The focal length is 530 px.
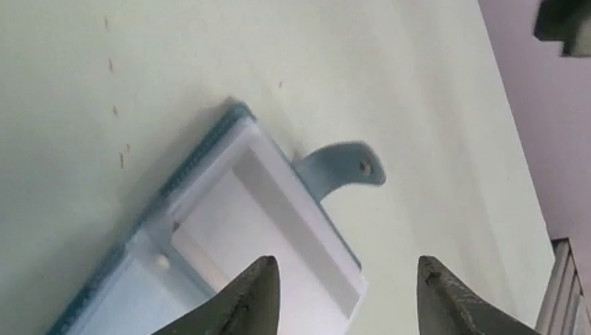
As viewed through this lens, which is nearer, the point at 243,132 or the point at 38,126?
the point at 38,126

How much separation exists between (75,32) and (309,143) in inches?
4.53

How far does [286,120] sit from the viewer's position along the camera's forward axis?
9.70 inches

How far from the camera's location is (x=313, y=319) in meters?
0.208

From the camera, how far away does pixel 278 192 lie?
0.677 ft

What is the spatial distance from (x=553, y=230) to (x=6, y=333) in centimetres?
65.4

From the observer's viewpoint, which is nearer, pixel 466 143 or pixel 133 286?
pixel 133 286

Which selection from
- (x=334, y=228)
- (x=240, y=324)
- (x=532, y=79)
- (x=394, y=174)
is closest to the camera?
(x=240, y=324)

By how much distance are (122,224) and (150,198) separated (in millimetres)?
14

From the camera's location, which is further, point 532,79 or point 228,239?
point 532,79

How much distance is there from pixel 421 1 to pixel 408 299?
239mm

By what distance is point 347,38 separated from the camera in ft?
1.013

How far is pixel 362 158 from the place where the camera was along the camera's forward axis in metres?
0.217

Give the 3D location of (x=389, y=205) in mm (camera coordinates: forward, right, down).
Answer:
(305, 56, 22)

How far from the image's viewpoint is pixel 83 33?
0.581 ft

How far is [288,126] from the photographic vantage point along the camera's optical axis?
9.74 inches

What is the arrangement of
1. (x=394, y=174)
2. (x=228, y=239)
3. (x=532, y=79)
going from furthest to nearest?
(x=532, y=79), (x=394, y=174), (x=228, y=239)

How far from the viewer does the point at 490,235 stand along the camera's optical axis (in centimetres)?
42.9

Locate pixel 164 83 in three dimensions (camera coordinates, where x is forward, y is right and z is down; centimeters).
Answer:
(19.7, -4.6, -3.0)

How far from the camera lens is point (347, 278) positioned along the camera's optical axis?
227mm

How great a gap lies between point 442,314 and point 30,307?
108 mm

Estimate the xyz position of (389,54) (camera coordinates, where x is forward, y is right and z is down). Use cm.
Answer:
(34.7, 6.2, -7.3)

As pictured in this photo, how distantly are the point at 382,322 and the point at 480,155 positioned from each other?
0.234 meters
